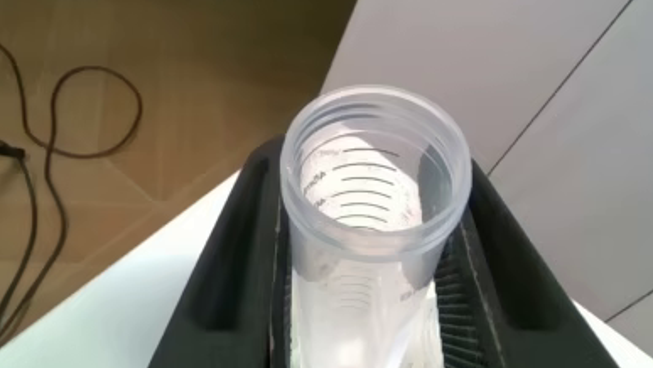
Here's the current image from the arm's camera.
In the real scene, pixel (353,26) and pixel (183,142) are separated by 0.57 m, point to point.
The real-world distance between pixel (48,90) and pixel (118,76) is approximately 0.18 m.
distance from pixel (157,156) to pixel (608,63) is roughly 0.96 m
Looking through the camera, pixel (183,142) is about 1.35 m away.
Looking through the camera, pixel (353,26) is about 1.01 m away.
